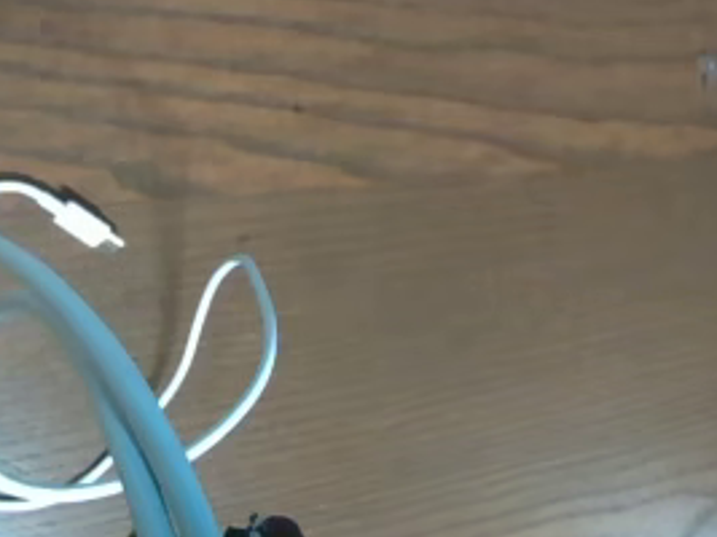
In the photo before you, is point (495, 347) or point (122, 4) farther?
point (495, 347)

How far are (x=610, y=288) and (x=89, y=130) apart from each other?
0.856 ft

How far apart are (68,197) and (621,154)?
26.6 centimetres

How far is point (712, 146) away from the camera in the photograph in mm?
468

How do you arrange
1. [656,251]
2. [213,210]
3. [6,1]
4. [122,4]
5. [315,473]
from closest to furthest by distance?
1. [6,1]
2. [122,4]
3. [213,210]
4. [315,473]
5. [656,251]

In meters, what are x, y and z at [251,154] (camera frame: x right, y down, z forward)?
(-0.040, -0.042, 0.315)

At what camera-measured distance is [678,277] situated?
460mm

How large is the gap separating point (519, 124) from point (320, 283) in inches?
4.73

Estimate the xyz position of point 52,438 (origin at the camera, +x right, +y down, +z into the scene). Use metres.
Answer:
(-0.102, 0.057, 0.278)

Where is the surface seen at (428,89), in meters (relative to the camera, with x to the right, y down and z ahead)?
(0.027, -0.072, 0.361)

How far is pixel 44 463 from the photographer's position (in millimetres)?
277

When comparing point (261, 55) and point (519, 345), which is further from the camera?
point (519, 345)

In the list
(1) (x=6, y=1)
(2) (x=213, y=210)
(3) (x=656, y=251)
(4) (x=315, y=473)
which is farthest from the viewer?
(3) (x=656, y=251)

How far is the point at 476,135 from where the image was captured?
1.237 ft

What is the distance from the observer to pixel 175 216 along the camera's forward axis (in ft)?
0.982

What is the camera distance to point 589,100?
1.362 ft

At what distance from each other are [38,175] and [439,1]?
180 millimetres

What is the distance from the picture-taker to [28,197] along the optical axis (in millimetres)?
268

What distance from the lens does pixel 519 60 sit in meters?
0.389

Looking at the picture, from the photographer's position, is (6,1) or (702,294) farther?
(702,294)

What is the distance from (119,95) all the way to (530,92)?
189 mm

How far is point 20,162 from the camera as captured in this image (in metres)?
0.266

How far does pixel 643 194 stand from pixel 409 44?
0.152 m
